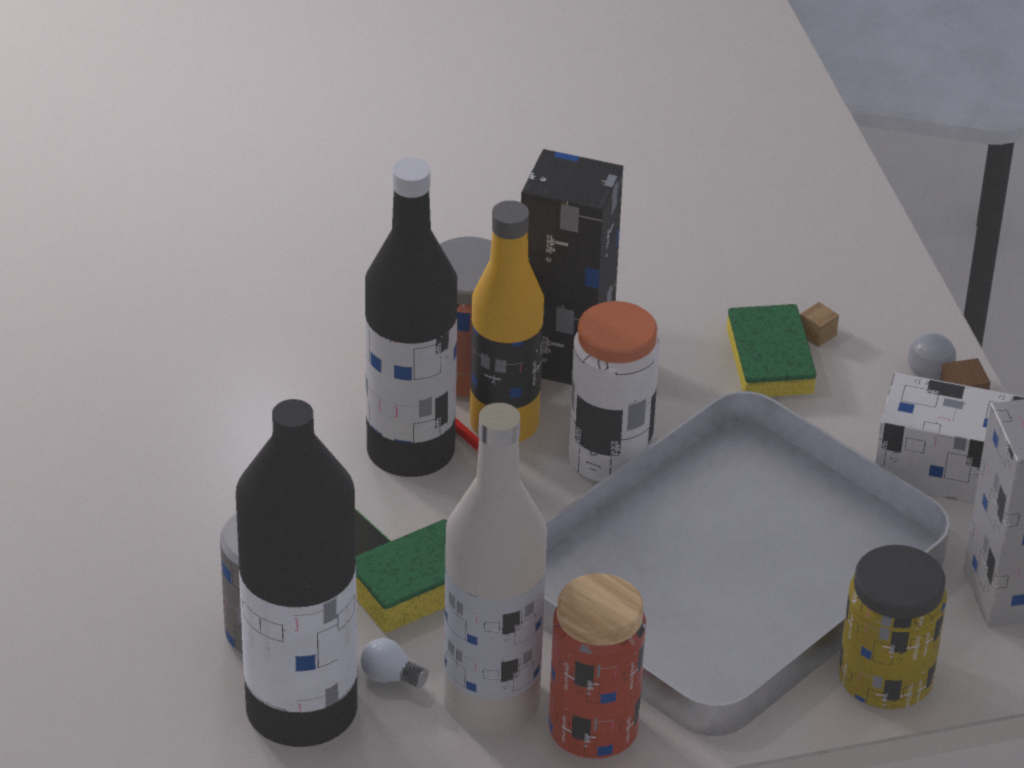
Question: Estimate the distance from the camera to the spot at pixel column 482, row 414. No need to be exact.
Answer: 2.4m

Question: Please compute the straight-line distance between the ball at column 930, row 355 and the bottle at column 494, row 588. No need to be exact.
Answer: 0.6m

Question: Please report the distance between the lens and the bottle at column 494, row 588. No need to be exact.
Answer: 2.4m

